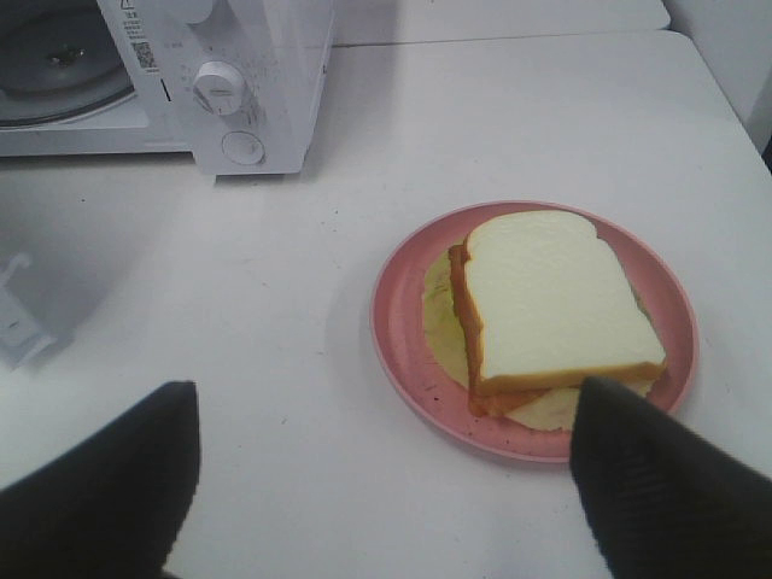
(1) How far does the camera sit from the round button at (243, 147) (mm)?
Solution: Looks like 510 millimeters.
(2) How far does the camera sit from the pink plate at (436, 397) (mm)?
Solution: Looks like 391 millimeters.
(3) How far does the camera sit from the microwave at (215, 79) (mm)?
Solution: Looks like 444 millimeters.
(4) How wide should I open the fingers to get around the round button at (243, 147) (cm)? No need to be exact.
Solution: About 3 centimeters.
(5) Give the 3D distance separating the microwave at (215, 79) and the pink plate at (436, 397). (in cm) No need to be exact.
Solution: It comes to 28 centimeters.
